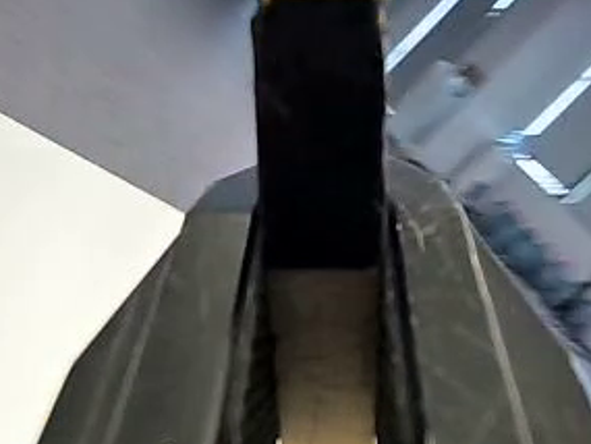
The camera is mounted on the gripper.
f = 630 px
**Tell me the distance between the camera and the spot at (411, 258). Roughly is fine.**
68 mm

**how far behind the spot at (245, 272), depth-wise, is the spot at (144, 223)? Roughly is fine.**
413 mm

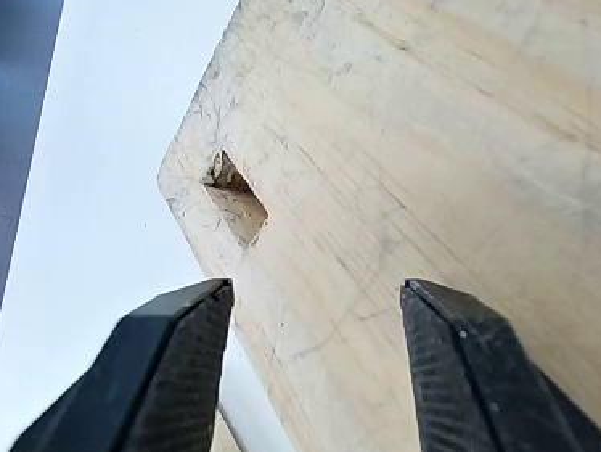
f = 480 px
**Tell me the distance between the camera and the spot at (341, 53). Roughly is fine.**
137 mm

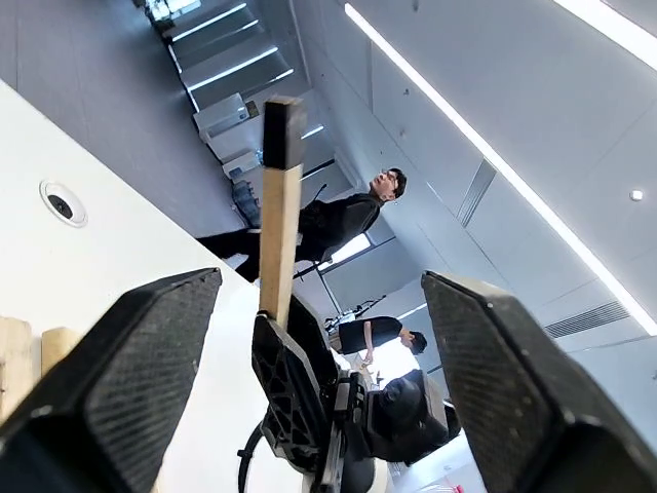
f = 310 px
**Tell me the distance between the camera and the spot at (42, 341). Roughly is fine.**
234 mm

